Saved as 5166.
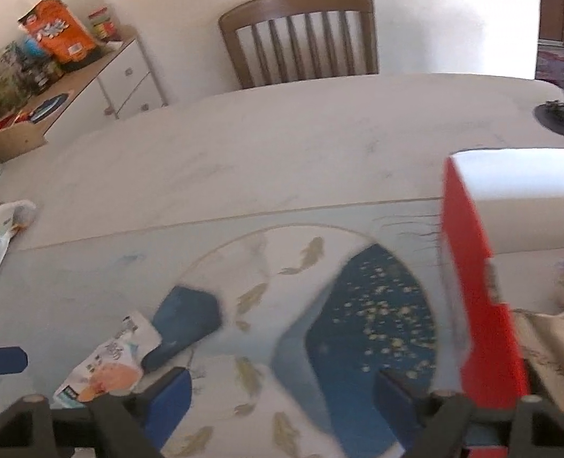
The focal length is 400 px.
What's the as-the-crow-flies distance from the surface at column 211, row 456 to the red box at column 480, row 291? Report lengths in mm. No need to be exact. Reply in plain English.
Best guess: 215 mm.
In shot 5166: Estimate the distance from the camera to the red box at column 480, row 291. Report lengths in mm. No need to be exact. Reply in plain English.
Estimated at 204 mm.
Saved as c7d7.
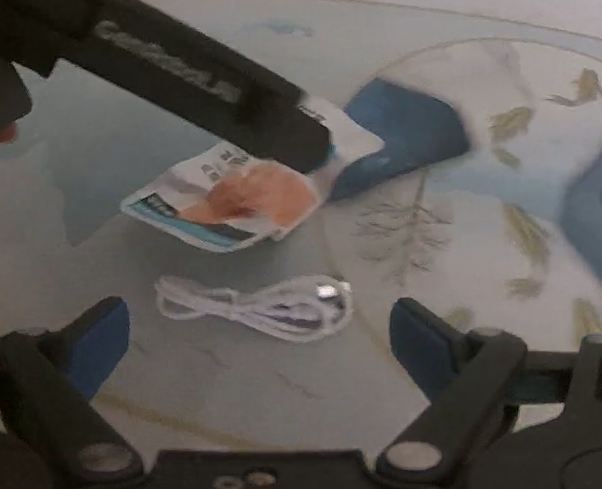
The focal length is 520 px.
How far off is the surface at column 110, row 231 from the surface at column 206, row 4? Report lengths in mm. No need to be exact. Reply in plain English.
That's roughly 203 mm.
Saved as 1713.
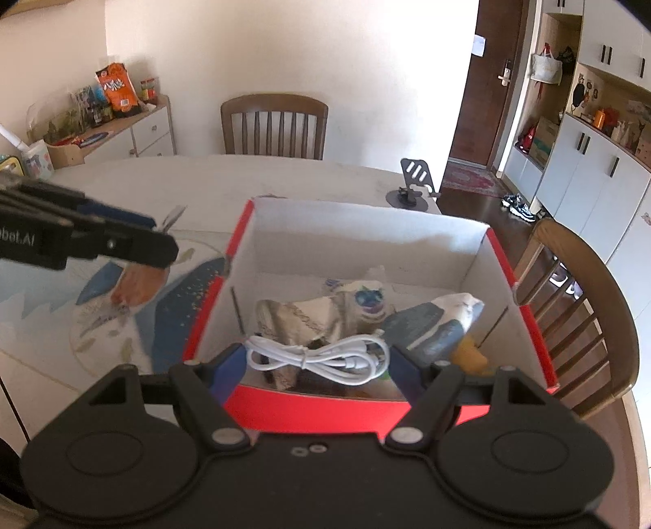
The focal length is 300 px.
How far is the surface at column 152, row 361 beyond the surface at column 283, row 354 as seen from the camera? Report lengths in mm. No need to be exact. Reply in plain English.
About 147 mm further away.
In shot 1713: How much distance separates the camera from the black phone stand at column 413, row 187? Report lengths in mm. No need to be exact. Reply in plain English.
The depth is 490 mm.
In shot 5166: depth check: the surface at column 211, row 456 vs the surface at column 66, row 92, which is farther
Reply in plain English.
The surface at column 66, row 92, it's more distant.
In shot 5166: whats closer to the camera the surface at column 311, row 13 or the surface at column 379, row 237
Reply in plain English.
Closer: the surface at column 379, row 237
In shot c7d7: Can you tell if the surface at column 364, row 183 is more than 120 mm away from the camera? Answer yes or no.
Yes.
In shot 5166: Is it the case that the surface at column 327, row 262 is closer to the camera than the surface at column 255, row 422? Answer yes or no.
No.
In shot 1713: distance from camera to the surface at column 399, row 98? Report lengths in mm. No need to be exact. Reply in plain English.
The surface at column 399, row 98 sits about 1069 mm away.
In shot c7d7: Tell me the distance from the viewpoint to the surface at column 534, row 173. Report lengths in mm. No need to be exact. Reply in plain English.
Roughly 244 mm from the viewpoint.
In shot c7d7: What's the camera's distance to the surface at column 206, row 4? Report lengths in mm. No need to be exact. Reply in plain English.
Estimated at 349 mm.
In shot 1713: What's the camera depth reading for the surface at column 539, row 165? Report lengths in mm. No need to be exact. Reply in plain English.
The depth is 1948 mm.
